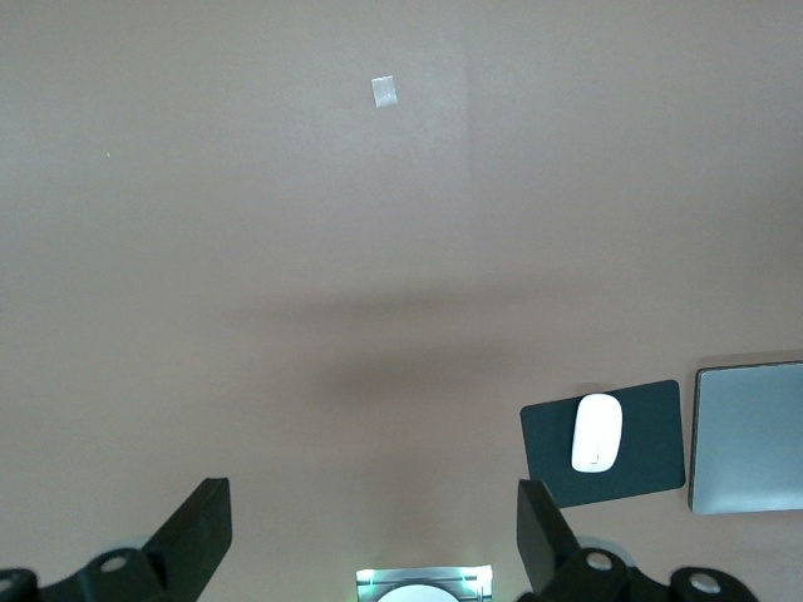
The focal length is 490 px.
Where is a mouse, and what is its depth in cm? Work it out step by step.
Position in the image: (596, 433)
Edge pixels: (573, 431), (621, 435)
Apparent size = sqrt((621 - 573)^2 + (435 - 431)^2) = 48 px
True size: about 6.1 cm
Distance from the camera = focal length * true size / apparent size = 490 * 6.1 / 48 = 62.3 cm
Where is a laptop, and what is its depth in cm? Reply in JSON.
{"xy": [749, 437], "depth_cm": 62.9}
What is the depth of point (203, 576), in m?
0.131
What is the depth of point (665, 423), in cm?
63.1
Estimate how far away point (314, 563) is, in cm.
69.0
